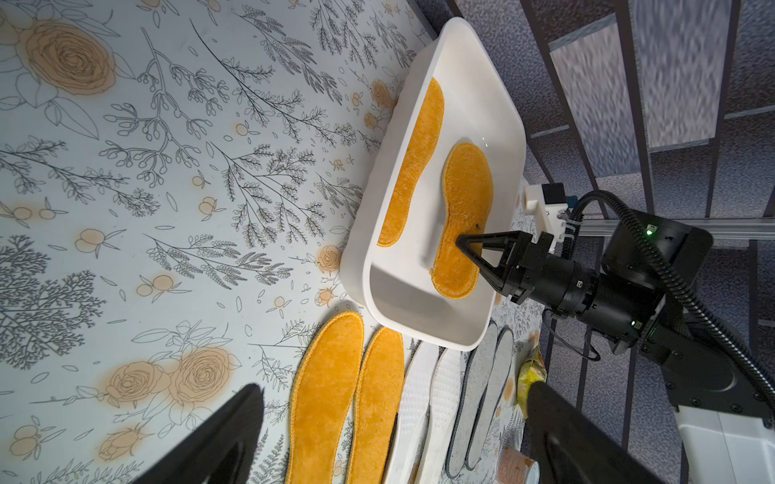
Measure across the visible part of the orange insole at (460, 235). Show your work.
Actual size ≈ 23.3 cm
Opposite edges: (453, 298), (472, 144)
Size in the image = √((472 - 453)² + (298 - 144)²) = 155 px
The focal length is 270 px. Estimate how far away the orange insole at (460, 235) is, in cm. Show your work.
Depth = focal length · actual size / size in the image = 270 · 23.3 / 155 = 40.6 cm
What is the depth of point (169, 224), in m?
0.204
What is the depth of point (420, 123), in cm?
36.8
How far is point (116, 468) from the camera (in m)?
0.190
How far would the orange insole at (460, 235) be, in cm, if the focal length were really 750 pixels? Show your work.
Depth = focal length · actual size / size in the image = 750 · 23.3 / 155 = 112.7 cm
